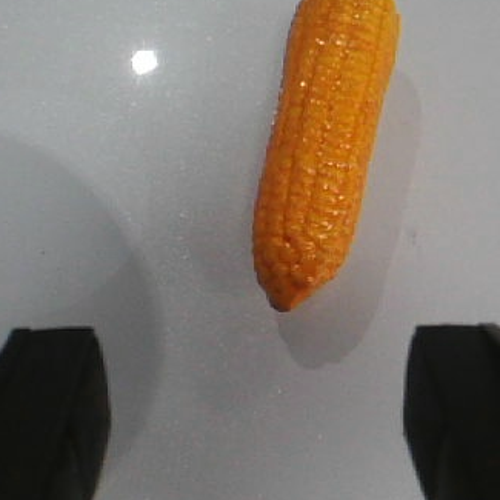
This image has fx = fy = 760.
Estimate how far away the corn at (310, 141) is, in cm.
28.6
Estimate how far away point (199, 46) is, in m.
0.346
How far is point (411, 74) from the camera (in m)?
0.331
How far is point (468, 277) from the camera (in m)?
0.296
